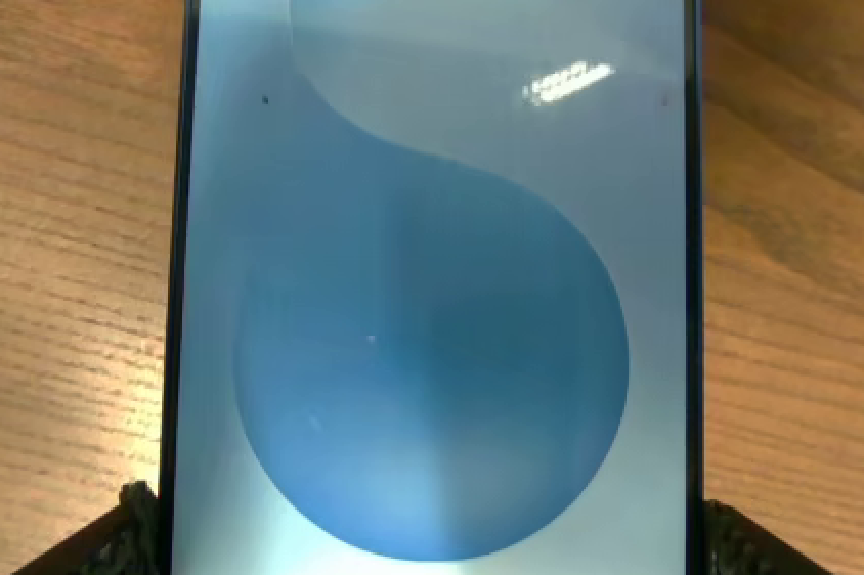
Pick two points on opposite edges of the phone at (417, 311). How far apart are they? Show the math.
Physical span ≈ 7.1 cm
Endpoints: (170, 311), (701, 311)
Apparent span = 701 − 170 = 531 px
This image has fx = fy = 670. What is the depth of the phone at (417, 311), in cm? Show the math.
Depth = focal length × physical span ÷ apparent span = 670 × 7.1 ÷ 531 = 9.0 cm
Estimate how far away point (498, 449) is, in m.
0.089
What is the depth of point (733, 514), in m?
0.090
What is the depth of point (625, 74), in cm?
9.0
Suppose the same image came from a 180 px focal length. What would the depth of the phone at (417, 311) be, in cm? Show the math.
Depth = focal length × physical span ÷ apparent span = 180 × 7.1 ÷ 531 = 2.4 cm
